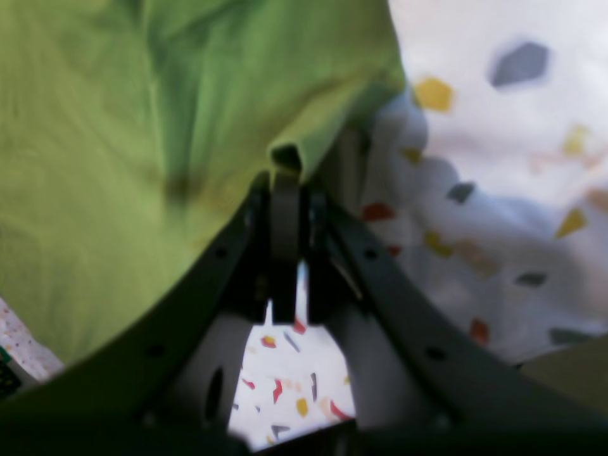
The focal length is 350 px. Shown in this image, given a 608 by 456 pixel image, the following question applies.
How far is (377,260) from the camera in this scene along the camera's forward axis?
0.08m

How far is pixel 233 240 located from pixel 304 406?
0.572 feet

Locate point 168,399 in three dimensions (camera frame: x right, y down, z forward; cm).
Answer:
(-2.0, 2.6, 5.1)

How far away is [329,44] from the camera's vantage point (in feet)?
0.36

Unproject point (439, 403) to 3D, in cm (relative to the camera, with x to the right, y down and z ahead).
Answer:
(1.9, 2.5, 5.0)

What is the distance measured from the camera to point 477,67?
10.3 cm

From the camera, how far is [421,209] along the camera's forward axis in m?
0.13

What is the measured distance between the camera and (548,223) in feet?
0.36

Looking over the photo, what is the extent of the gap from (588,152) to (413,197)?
51 millimetres

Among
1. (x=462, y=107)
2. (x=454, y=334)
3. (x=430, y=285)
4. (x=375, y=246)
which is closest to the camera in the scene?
(x=454, y=334)

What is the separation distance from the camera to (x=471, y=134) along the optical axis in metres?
0.11

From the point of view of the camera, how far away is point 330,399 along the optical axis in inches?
7.97

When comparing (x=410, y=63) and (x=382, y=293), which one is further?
(x=410, y=63)

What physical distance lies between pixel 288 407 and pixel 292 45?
218 millimetres

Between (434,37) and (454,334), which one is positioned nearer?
(454,334)

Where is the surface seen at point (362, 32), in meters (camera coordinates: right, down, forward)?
(0.018, -0.061, 0.108)

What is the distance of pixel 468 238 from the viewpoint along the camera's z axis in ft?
0.41

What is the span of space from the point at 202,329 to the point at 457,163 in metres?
0.10

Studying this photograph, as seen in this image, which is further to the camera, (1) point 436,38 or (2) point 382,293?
(1) point 436,38

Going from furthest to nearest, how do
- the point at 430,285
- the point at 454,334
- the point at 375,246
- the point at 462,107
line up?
the point at 430,285 → the point at 462,107 → the point at 375,246 → the point at 454,334

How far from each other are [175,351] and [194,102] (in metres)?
0.12

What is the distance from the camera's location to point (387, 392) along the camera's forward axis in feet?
0.21
